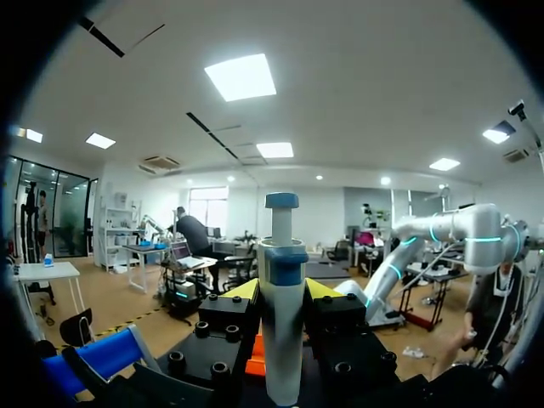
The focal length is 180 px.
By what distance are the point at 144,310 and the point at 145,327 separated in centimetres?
46.5

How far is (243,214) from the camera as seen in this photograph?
18.008 feet

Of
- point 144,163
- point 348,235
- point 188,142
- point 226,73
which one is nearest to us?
point 226,73

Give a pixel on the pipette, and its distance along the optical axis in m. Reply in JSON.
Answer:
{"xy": [282, 326], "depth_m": 0.080}

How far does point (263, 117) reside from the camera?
7.106 feet

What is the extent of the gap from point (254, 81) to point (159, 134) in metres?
1.923

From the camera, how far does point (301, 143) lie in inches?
113.72

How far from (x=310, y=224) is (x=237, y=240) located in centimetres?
213.0

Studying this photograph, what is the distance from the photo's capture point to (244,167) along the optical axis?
3976 millimetres

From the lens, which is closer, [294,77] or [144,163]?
[294,77]

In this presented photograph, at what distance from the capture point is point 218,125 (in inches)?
89.51

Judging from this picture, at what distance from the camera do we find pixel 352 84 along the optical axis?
140.3 cm

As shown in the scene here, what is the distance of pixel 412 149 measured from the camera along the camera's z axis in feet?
8.131

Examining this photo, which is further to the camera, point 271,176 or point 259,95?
point 271,176

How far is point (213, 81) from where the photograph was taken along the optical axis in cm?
131.7

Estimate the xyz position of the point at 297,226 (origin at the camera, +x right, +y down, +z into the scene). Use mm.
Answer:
(494, 396, 5250)

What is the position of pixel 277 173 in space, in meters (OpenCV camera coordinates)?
(-0.084, -0.954, 4.340)

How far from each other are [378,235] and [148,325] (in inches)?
126.08
